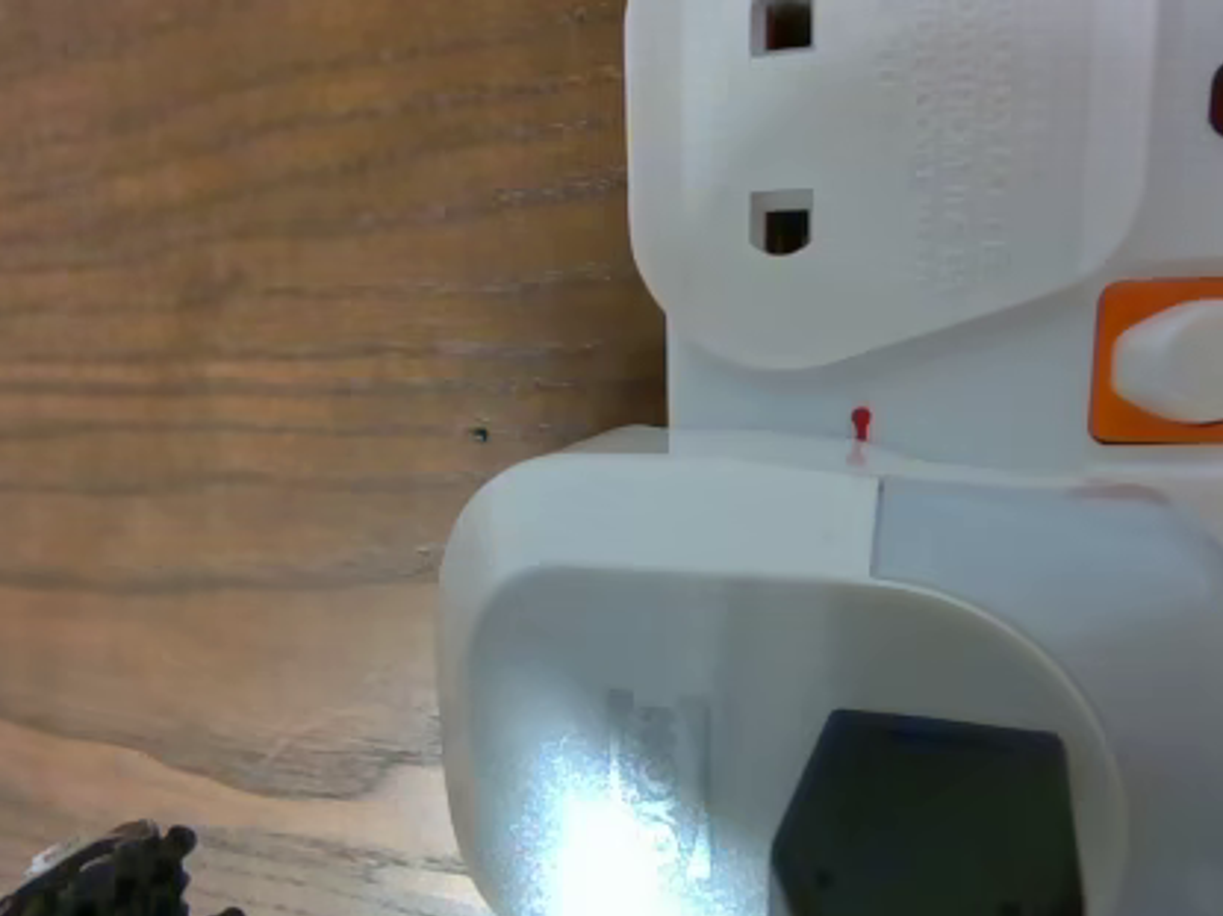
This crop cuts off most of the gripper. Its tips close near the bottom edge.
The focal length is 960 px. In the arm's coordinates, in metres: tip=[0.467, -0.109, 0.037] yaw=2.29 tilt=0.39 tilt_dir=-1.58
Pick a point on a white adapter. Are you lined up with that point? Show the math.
White adapter: at (997, 204)
Going straight down, the gripper lands at: (622, 876)
Gap right in the image ≈ 0.031 m
Gap up in the image ≈ 0.064 m
Image right, in the arm's axes = (cos(yaw), sin(yaw)) = (cos(2.29), sin(2.29)) = (-0.659, 0.752)
Image up, in the arm's axes = (-sin(yaw), cos(yaw)) = (-0.752, -0.659)
Move = gap right · image right + gap up · image up = 0.031 · (-0.659, 0.752) + 0.064 · (-0.752, -0.659) = (-0.069, -0.019) m
Goal = tip + move = (0.467, -0.109) + (-0.069, -0.019) = (0.398, -0.128) m
Distance to move = √((-0.069)² + (-0.019)²) = 0.072 m
Lined up (within 0.02 m)? 0.072 ≥ 0.02, so no
